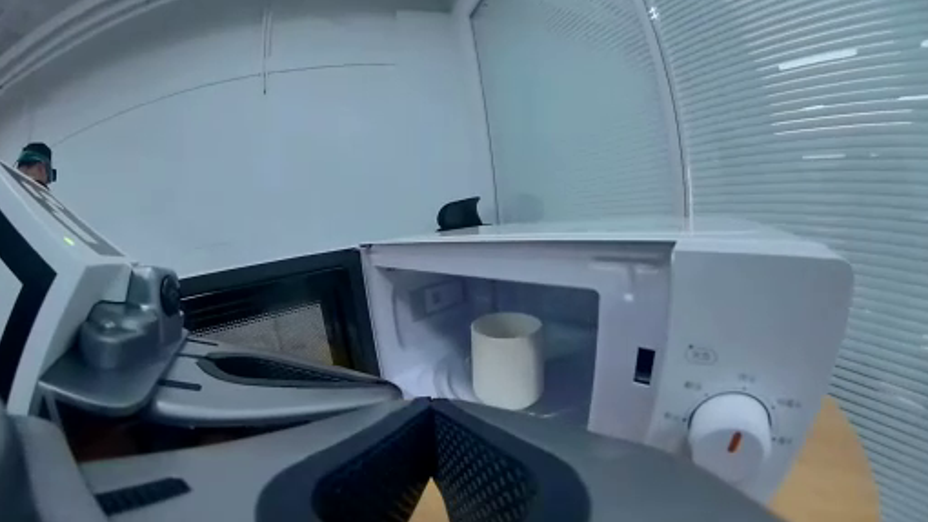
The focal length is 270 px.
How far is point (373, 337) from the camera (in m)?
0.39
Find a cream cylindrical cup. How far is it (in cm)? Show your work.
Location: (506, 341)
Edge pixels: (472, 361), (543, 361)
Span in pixels = 543 - 472 = 71 px
Physical span ≈ 7.9 cm
Depth = focal length * physical span / span in pixels = 270 * 7.9 / 71 = 30.0 cm
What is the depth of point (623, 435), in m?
0.15
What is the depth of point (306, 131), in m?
1.57
